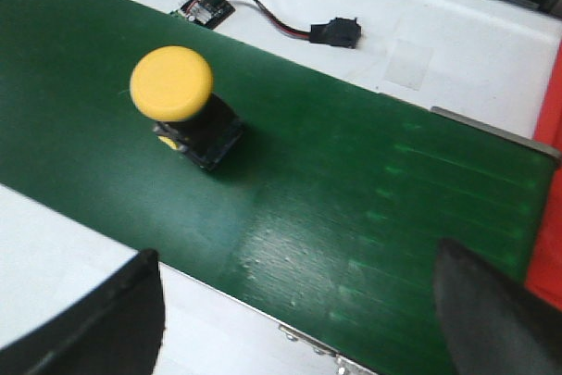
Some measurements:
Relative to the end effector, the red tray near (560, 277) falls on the right.
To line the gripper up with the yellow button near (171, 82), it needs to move 5.7cm left.
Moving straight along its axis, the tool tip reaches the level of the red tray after 15.8cm.
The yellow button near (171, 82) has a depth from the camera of 19.9cm.
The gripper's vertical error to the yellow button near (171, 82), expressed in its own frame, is 3.1cm up.
